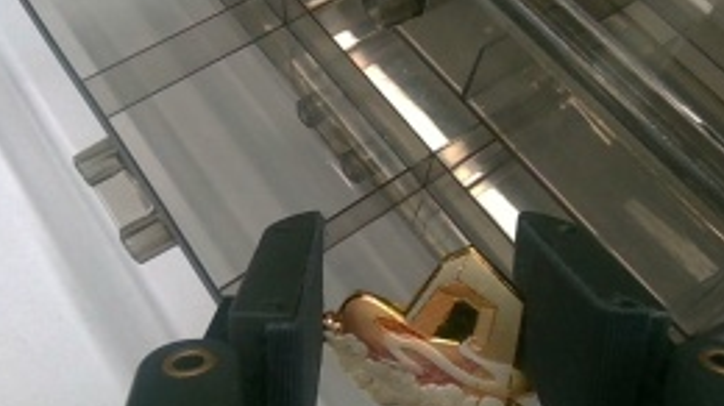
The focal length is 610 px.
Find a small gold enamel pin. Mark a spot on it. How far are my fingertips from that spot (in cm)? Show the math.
Where the fingertips would meet: at (401, 257), depth ≈ 11.2 cm
Small gold enamel pin: at (430, 354), depth ≈ 8.4 cm
Ahead = object depth - fingertip depth = 8.4 - 11.2 = -2.8 cm
Right of the fingertips ≈ 0.2 cm
Down from the fingertips ≈ 1.2 cm
Total distance = √(ahead² + right² + down²) = √((-2.8)² + 0.2² + 1.2²) = 3.1 cm
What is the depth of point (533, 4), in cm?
11.5
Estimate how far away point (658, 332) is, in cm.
6.8
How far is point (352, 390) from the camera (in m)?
0.182
